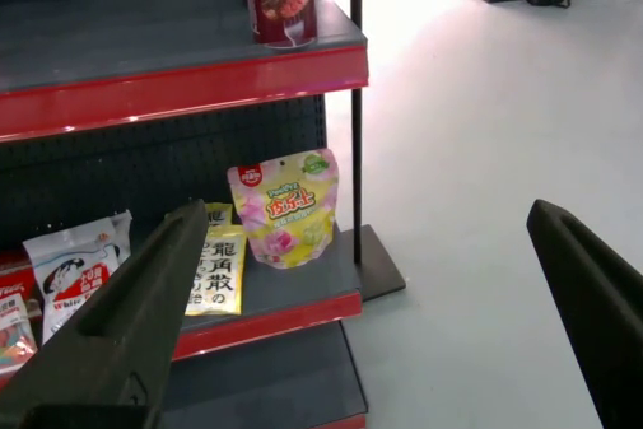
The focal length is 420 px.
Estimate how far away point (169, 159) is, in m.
0.801
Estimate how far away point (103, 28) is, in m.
0.474
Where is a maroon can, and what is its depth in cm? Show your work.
Pixel: (285, 19)
Opposite edges: (252, 24), (316, 24)
Size in the image = 316 - 252 = 64 px
Real size ≈ 6.0 cm
Depth = focal length · real size / size in the image = 420 · 6.0 / 64 = 39.4 cm
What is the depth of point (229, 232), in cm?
79.2
